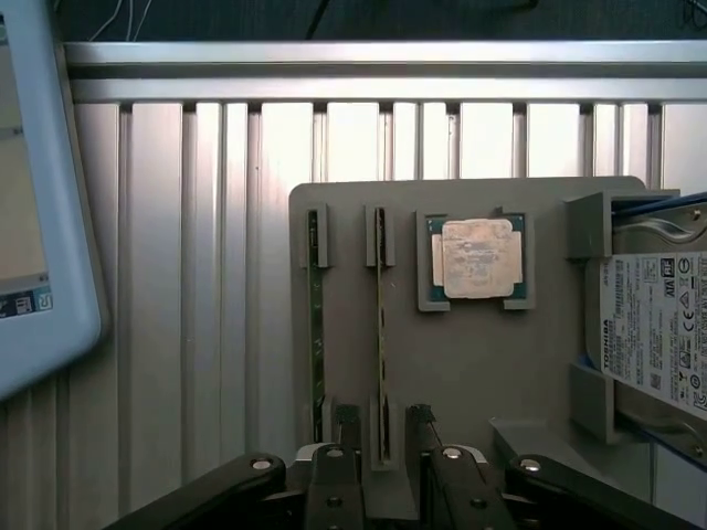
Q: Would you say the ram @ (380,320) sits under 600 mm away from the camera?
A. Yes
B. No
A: A.
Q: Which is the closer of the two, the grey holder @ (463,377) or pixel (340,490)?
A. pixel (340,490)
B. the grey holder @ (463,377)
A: A.
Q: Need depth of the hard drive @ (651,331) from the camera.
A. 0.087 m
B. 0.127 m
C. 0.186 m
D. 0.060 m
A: C.
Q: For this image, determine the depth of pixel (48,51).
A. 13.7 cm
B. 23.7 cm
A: B.
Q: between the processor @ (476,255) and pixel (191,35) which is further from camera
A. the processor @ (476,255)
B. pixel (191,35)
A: B.
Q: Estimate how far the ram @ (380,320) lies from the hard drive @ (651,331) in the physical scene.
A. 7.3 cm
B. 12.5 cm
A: B.
